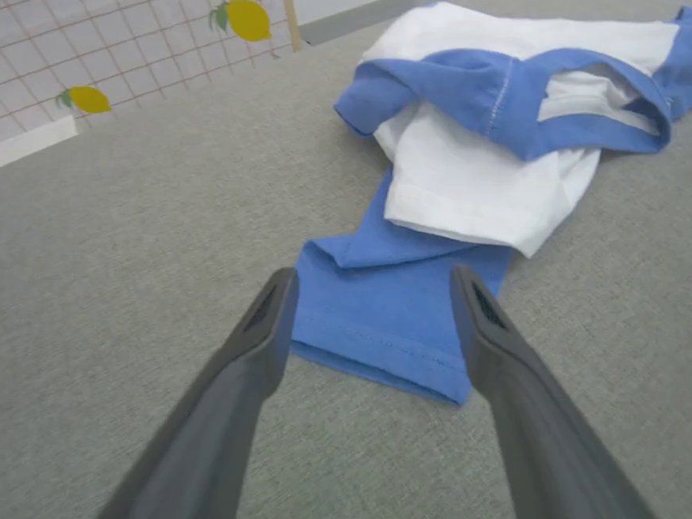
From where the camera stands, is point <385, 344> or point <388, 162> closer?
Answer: That would be point <385, 344>.
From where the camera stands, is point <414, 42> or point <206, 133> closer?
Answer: That would be point <414, 42>.
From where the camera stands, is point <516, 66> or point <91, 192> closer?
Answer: That would be point <516, 66>.
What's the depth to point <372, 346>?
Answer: That's 16.8 cm.
